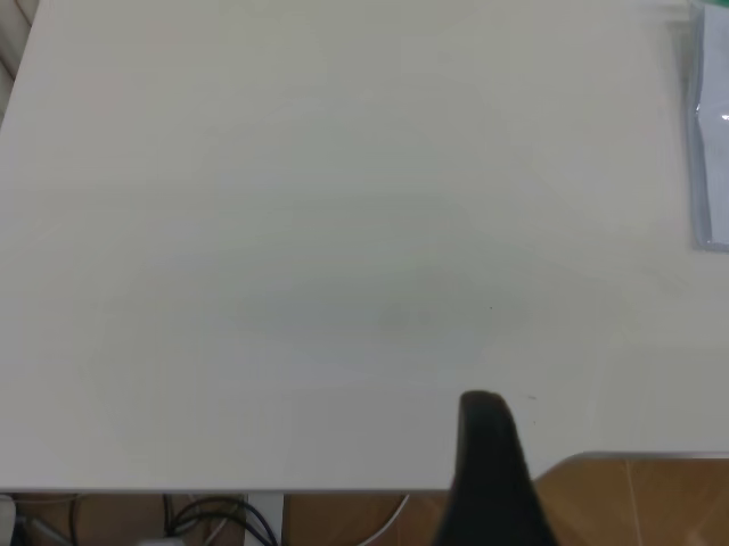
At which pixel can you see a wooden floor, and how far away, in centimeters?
(639,502), 122.9 centimeters

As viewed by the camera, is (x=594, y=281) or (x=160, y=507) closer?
(x=594, y=281)

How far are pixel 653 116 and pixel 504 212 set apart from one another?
155 millimetres

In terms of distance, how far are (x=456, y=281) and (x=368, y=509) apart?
2.695 ft

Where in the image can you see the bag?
[713, 138]

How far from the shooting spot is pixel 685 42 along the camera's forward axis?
1.976ft

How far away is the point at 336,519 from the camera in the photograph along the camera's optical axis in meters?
1.216

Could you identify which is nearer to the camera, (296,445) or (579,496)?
(296,445)

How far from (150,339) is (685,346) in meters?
0.366

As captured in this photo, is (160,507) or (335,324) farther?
(160,507)

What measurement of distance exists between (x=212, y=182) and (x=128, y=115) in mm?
101

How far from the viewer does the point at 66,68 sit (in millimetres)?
602

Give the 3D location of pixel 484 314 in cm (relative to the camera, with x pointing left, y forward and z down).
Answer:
(-7.9, 49.1, 2.3)

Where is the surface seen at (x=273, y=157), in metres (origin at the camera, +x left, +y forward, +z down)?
(0.078, 0.557, -0.099)

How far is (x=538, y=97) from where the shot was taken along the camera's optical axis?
579 mm

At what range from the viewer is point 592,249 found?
1.687 ft

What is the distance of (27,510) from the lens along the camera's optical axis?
122.5 cm

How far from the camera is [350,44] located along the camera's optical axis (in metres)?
0.609

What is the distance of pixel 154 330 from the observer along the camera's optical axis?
490 mm
